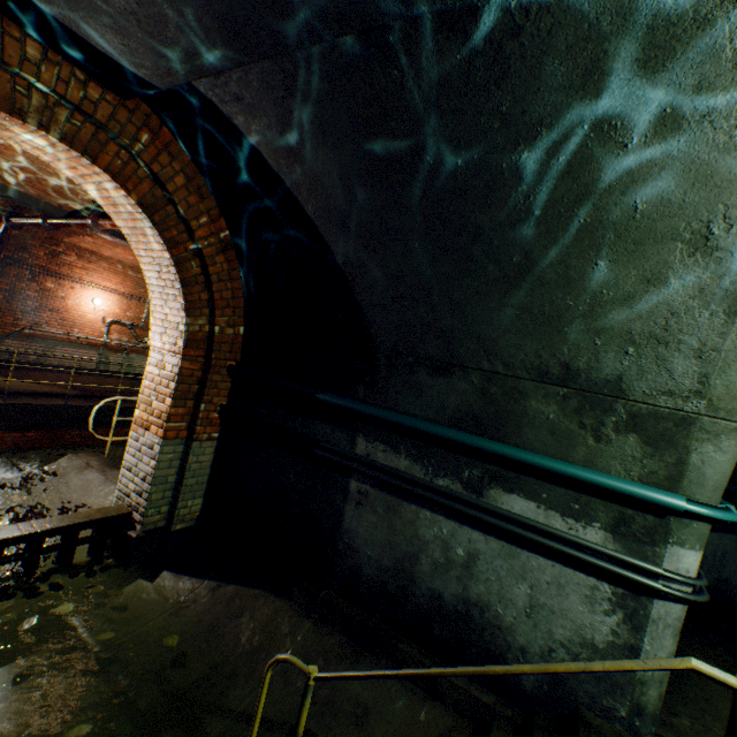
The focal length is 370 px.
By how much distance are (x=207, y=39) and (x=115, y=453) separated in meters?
12.3

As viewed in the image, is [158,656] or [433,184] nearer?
[433,184]

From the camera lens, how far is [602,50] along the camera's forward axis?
1.75 metres

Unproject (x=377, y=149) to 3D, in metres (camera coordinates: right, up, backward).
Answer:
(0.06, 1.61, -2.70)

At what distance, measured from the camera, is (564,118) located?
205cm

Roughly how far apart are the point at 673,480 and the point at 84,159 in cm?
522

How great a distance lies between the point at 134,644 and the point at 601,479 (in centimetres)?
417

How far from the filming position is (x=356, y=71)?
229 cm

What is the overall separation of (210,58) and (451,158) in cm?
171

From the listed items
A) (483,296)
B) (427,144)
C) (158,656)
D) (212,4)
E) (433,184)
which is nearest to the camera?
(212,4)

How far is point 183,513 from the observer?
450cm

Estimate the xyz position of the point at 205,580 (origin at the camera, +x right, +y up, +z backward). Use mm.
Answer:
(-1783, -2324, -4031)

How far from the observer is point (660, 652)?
8.24ft

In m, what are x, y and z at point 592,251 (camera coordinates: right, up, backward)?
(1.49, 0.78, -2.45)

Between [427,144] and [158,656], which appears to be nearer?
[427,144]

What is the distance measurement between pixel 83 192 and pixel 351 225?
6038 millimetres

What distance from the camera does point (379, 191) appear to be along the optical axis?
296 centimetres

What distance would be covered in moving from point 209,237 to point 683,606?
17.0ft

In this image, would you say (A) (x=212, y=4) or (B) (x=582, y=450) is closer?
(A) (x=212, y=4)

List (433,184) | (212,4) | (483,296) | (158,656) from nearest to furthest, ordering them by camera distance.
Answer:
1. (212,4)
2. (433,184)
3. (483,296)
4. (158,656)

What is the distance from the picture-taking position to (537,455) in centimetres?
288

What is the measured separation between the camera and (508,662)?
2928 mm

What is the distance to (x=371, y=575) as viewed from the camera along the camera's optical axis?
3568 millimetres
